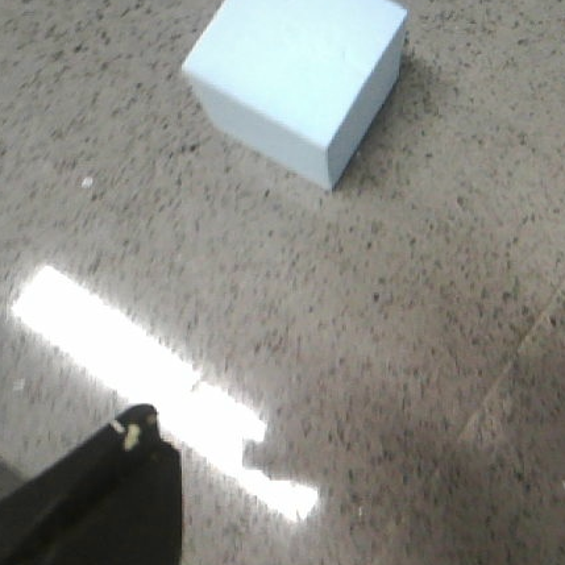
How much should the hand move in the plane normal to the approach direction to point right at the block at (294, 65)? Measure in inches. The in-plane displacement from the gripper axis to the block at (294, 65) amounts to 1.2 inches left and 2.3 inches up.
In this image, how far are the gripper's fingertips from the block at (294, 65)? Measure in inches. Distance from the claw tips to the block at (294, 65) is estimated at 6.1 inches.
